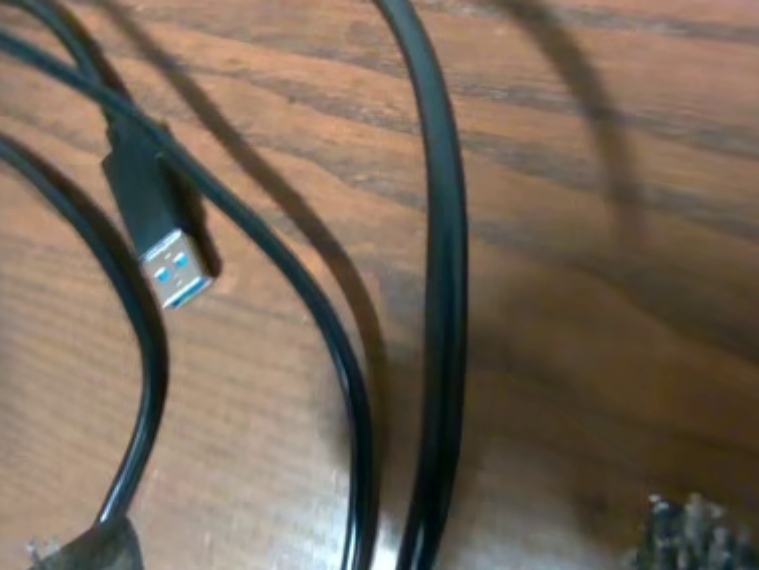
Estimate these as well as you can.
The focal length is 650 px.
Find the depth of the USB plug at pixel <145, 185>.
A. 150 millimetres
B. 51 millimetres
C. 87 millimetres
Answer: A
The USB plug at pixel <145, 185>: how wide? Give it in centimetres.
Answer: 1.5 centimetres
